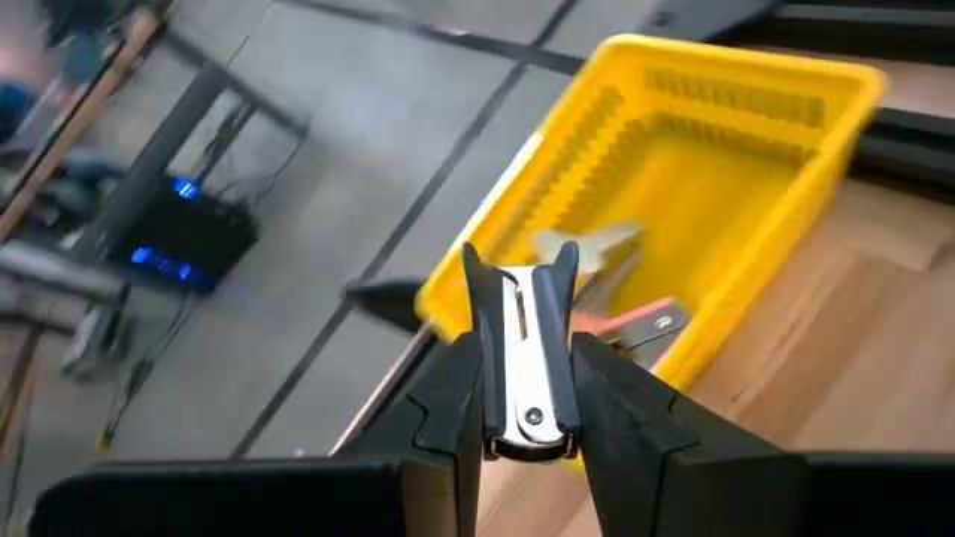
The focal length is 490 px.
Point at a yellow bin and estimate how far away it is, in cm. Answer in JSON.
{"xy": [697, 134], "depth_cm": 23.4}
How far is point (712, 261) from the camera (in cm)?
21.4
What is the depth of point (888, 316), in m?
0.173
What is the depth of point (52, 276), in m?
2.651
